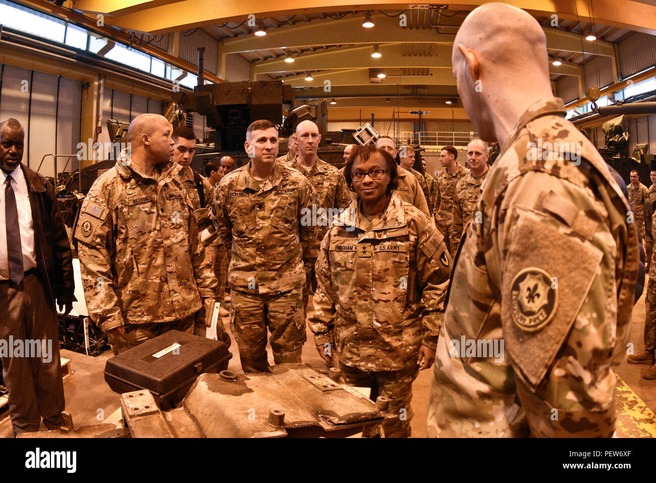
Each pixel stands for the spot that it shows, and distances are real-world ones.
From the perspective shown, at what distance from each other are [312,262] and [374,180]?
1965 mm

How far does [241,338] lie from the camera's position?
135 inches

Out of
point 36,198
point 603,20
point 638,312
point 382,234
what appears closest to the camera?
point 382,234

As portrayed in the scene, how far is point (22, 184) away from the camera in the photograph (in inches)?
119

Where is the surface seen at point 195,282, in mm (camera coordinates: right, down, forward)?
(-881, 274, 3113)

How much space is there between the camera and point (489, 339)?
3.31ft

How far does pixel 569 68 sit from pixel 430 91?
589 centimetres

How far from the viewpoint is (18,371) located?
2.98 m

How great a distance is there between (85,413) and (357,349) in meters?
2.36

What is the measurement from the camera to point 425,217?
2479 millimetres

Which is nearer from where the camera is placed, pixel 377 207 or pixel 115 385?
pixel 115 385

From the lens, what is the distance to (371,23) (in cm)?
1122

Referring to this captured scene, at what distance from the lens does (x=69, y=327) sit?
15.6 feet

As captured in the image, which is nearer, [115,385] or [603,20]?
[115,385]

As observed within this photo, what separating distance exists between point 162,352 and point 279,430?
89 cm

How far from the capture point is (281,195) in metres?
3.47

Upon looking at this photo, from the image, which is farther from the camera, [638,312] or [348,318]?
[638,312]

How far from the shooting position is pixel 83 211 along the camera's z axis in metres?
2.74

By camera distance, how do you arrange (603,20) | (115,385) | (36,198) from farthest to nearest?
(603,20) → (36,198) → (115,385)

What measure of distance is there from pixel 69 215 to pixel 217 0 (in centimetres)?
582

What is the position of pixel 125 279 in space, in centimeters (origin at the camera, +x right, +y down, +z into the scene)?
(-122, 23, 282)

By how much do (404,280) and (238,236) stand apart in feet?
5.11

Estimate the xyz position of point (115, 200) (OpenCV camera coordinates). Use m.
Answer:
(-1.27, -0.24, 2.79)
